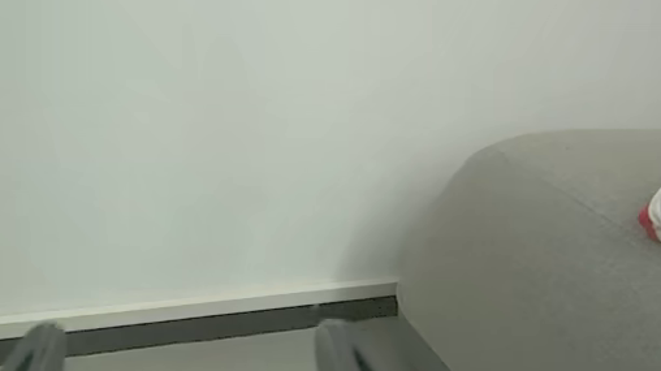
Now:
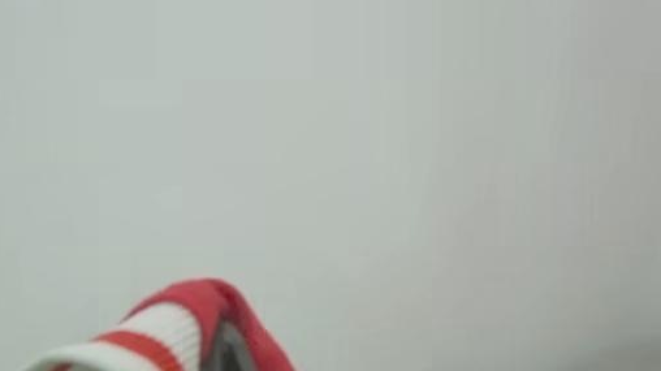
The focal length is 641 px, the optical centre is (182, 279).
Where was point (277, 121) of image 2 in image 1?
out of view
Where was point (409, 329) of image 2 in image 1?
[516, 47]
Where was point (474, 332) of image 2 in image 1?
[584, 71]
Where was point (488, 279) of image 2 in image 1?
[620, 13]
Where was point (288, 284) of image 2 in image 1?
out of view
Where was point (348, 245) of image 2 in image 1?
out of view
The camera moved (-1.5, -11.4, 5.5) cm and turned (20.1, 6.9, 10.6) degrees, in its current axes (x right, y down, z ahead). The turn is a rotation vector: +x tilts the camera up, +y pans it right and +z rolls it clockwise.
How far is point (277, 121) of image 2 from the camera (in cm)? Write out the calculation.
Match in image 1: out of view, so can't triangulate
Depth ≈ 63.0 cm
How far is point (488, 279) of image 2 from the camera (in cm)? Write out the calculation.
Match in image 1: (620, 13)
Lens distortion: too large to triangulate
Depth ≈ 84.4 cm
